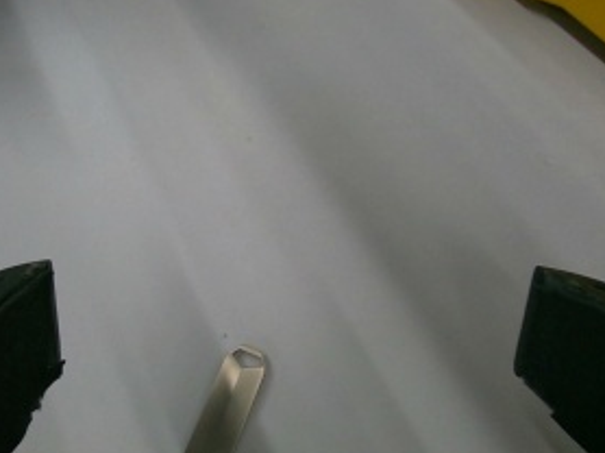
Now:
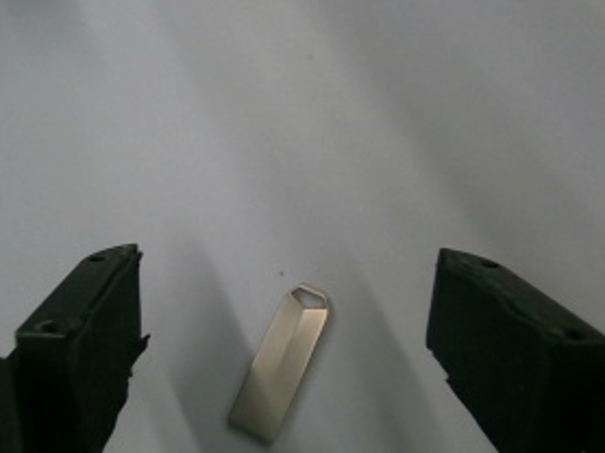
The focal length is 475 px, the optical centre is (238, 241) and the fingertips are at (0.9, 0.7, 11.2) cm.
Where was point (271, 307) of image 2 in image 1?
[215, 366]
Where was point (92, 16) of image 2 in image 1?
[58, 106]
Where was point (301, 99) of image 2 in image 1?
[241, 176]
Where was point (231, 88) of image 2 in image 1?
[180, 168]
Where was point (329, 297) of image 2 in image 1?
[267, 357]
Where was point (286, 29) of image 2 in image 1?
[228, 113]
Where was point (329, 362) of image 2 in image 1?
[267, 416]
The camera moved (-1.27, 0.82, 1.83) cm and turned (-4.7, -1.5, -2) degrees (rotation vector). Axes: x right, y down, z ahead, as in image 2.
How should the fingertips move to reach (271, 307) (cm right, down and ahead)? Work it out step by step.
Match in image 1: (215, 366)
Lens distortion: small
Without the rotation = (215, 366) rotated by (4.7, 1.5, 2) degrees = (224, 324)
Parallax in x = 224 - 271 = -47 px
Pixels from centre = 224 - 238 = -14 px
Depth = (focal length × move right - pixels from centre × move ahead) / parallax = (475 × (-1.27) - (-14) × 1.83) / (-47) = (-603.25 - (-25.62)) / (-47) = -577.63 / (-47) = 12.3 cm
Right of the camera = (x - centre x) × depth / focal length = (271 - 238) × 12.3 / 475 = 0.9 cm
Down from the camera = (y - centre y) × depth / focal length = (307 - 241) × 12.3 / 475 = 1.7 cm
Offset = (right, down, depth) - fingertips = (0.9, 1.7, 12.3) - (0.9, 0.7, 11.2) = (0.0, 1.0, 1.1) cm
Between the fingers? maybe
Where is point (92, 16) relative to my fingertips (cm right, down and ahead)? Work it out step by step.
Match in image 1: (58, 106)
Lens distortion: small
Without the rotation = (58, 106) rotated by (4.7, 1.5, 2) degrees = (73, 58)
Parallax in y = 58 - 16 = 42 px
Pixels from centre = 58 - 241 = -183 px
Depth = (focal length × move down - pixels from centre × move ahead) / parallax = (475 × 0.82 - (-183) × 1.83) / 42 = (389.5 - (-334.89)) / 42 = 724.39 / 42 = 17.2 cm
Right of the camera = (x - centre x) × depth / focal length = (92 - 238) × 17.2 / 475 = -5.3 cm
Down from the camera = (y - centre y) × depth / focal length = (16 - 241) × 17.2 / 475 = -8.1 cm
Offset = (right, down, depth) - fingertips = (-5.3, -8.1, 17.2) - (0.9, 0.7, 11.2) = (-6.2, -8.8, 6.0) cm
Between the fingers? no
